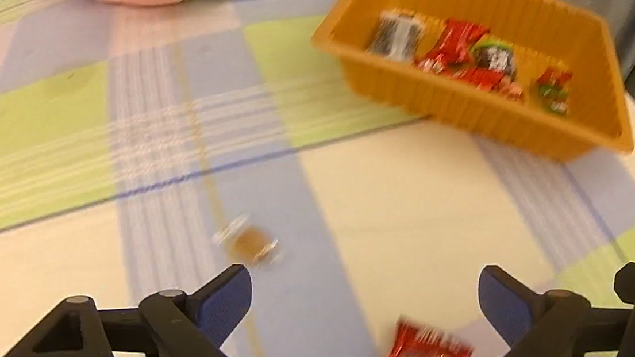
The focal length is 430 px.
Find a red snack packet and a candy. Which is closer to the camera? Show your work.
Red snack packet: pixel (420, 346), depth ≈ 24.4 cm
Candy: pixel (397, 35), depth ≈ 40.3 cm
Depths: 24.4 < 40.3
Answer: red snack packet
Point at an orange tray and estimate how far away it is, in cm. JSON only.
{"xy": [547, 33], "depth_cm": 44.3}
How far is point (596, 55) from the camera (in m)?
0.397
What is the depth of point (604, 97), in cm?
35.5
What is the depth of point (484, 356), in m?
0.256
